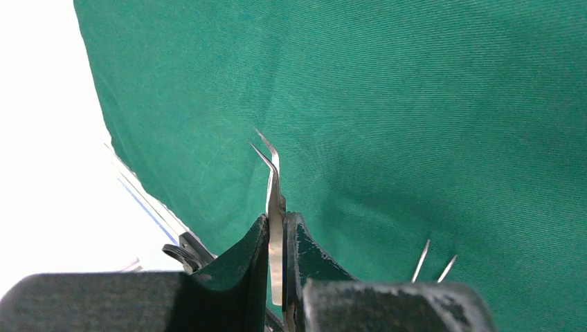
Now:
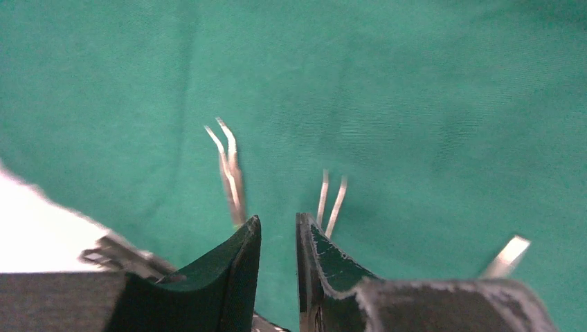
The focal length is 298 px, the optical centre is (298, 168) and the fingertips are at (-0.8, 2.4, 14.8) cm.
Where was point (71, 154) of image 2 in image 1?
[164, 155]
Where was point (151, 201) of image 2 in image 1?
[224, 214]
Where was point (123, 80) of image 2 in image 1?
[209, 91]
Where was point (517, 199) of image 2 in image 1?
out of view
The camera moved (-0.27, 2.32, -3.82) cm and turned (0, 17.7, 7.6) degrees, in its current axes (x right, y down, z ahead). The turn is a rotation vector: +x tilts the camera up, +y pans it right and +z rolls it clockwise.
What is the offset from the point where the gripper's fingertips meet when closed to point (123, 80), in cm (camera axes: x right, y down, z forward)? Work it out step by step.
Match in image 1: (209, 91)
Lens distortion: small
Corrected for the turn = (209, 91) rotated by (0, -17.7, -7.6) degrees = (83, 100)
Parallax in x = 83 - 123 = -40 px
Pixels from centre = 83 - 298 = -215 px
Depth = (focal length * move right - pixels from centre * move ahead) / parallax = (298 * (-0.27) - (-215) * (-3.82)) / (-40) = (-80.46 - 821.3) / (-40) = -901.76 / (-40) = 22.5 cm
Right of the camera: about -13.3 cm
Down from the camera: about -6.8 cm
Offset = (right, down, depth) - fingertips = (-13.3, -6.8, 22.5) - (-0.8, 2.4, 14.8) = (-12.5, -9.2, 7.7) cm
Would closing now pinch that exact spot? no
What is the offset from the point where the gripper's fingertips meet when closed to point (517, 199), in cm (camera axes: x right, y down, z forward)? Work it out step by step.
Match in image 1: out of view, so can't triangulate
Depth: about 15.0 cm
Right of the camera: about 11.2 cm
Down from the camera: about 1.6 cm
Offset = (right, down, depth) - fingertips = (11.2, 1.6, 15.0) - (-0.8, 2.4, 14.8) = (12.0, -0.8, 0.2) cm
Would closing now pinch that exact spot? no
